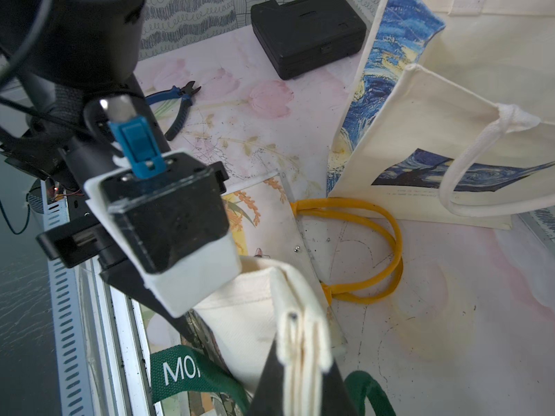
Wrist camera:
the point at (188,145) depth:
51.5 cm
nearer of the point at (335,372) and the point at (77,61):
The point at (335,372)
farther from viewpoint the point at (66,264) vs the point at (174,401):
The point at (174,401)
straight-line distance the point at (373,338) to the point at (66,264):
39.9 cm
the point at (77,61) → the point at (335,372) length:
15.2 cm
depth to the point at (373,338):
37.3 cm
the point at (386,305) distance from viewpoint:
38.7 cm
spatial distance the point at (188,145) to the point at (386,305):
48.8 cm
